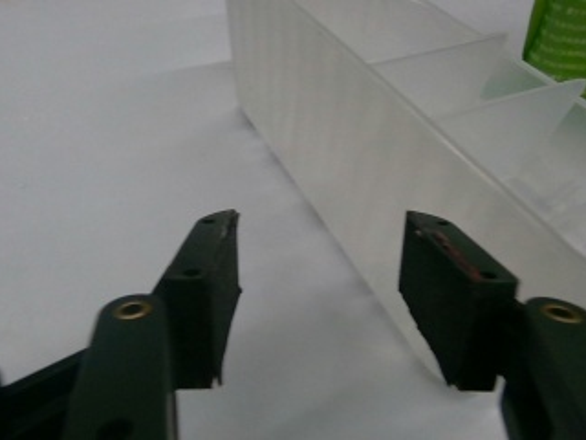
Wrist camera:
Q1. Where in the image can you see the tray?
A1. [370, 145]

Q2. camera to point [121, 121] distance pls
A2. 23.3 cm

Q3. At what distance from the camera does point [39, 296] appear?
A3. 15.9 cm

